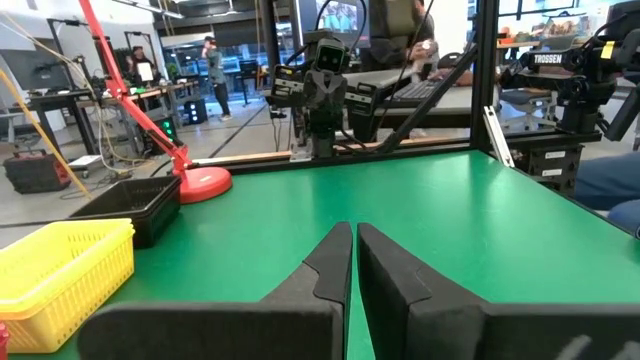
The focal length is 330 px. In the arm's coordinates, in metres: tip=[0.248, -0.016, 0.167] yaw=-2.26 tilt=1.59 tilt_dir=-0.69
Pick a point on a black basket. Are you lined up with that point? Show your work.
Black basket: at (147, 209)
Spot straight below the gripper: below the picture
Offset right in the picture: about -0.269 m
Offset up in the picture: about 0.314 m
Picture right, in the arm's axes = (cos(yaw), sin(yaw)) = (cos(-2.26), sin(-2.26)) = (-0.636, -0.772)
Picture up, in the arm's axes = (-sin(yaw), cos(yaw)) = (0.772, -0.636)
Move = offset right * picture right + offset up * picture up = -0.269 * (-0.636, -0.772) + 0.314 * (0.772, -0.636) = (0.413, 0.008) m
New position = tip + move = (0.248, -0.016) + (0.413, 0.008) = (0.661, -0.008) m
Distance to move = sqrt(0.413^2 + 0.008^2) = 0.413 m
Lined up (within 0.02 m)? 0.413 >= 0.02, so no
